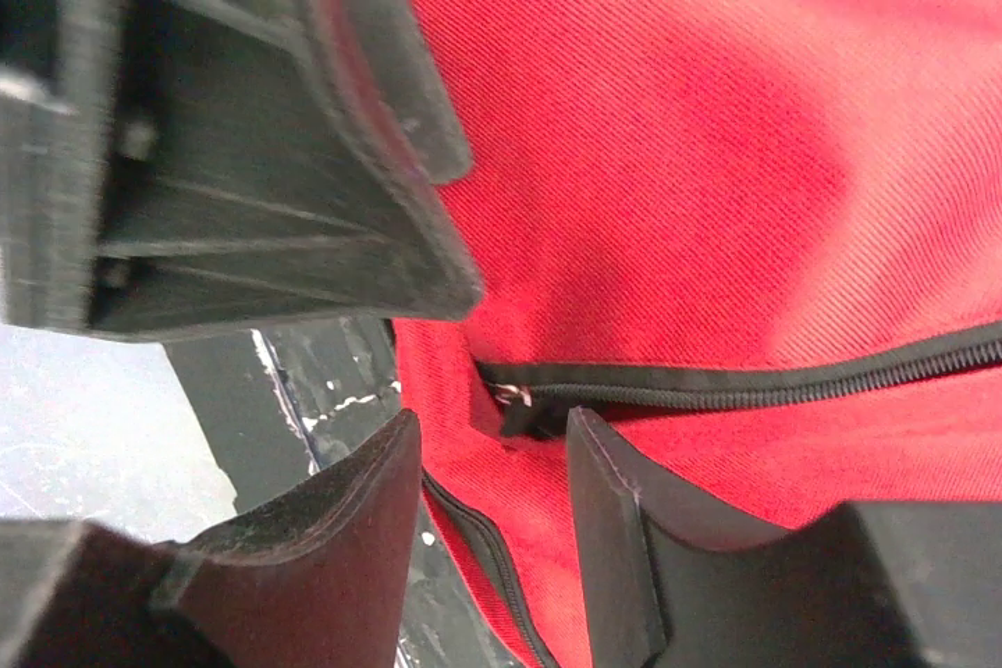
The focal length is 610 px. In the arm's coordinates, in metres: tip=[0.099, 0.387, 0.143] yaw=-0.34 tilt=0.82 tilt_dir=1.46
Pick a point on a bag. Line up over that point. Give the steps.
Bag: at (768, 205)
Spot straight below the gripper: (499, 391)
Offset right in the image ≈ 0.068 m
Offset up in the image ≈ 0.048 m
Image right, in the arm's axes = (cos(yaw), sin(yaw)) = (cos(-0.34), sin(-0.34)) = (0.943, -0.333)
Image up, in the arm's axes = (-sin(yaw), cos(yaw)) = (0.333, 0.943)
Move = offset right × image right + offset up × image up = 0.068 × (0.943, -0.333) + 0.048 × (0.333, 0.943) = (0.080, 0.023) m
New position = tip + move = (0.099, 0.387) + (0.080, 0.023) = (0.179, 0.410) m
Distance to move = √(0.080² + 0.023²) = 0.083 m
Already lined up (within 0.02 m)? 0.083 ≥ 0.02, so no
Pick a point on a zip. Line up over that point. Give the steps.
Zip: at (473, 525)
Spot straight below the gripper: (499, 391)
Offset right in the image ≈ -0.022 m
Offset up in the image ≈ -0.059 m
Image right, in the arm's axes = (cos(yaw), sin(yaw)) = (cos(-0.34), sin(-0.34)) = (0.943, -0.333)
Image up, in the arm's axes = (-sin(yaw), cos(yaw)) = (0.333, 0.943)
Move = offset right × image right + offset up × image up = -0.022 × (0.943, -0.333) + (-0.059) × (0.333, 0.943) = (-0.040, -0.048) m
New position = tip + move = (0.099, 0.387) + (-0.040, -0.048) = (0.059, 0.339) m
Distance to move = √((-0.040)² + (-0.048)²) = 0.062 m
Already lined up (within 0.02 m)? 0.062 ≥ 0.02, so no
